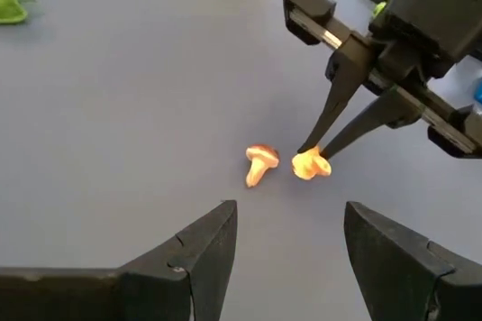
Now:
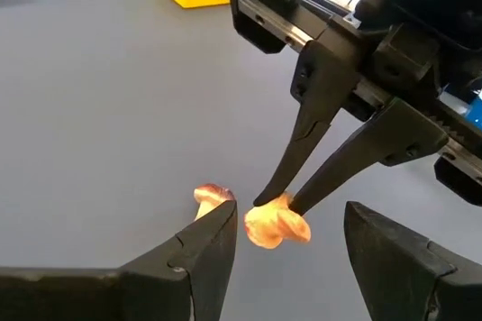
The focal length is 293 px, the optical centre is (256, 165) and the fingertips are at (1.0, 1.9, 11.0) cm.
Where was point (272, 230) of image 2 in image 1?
[309, 167]
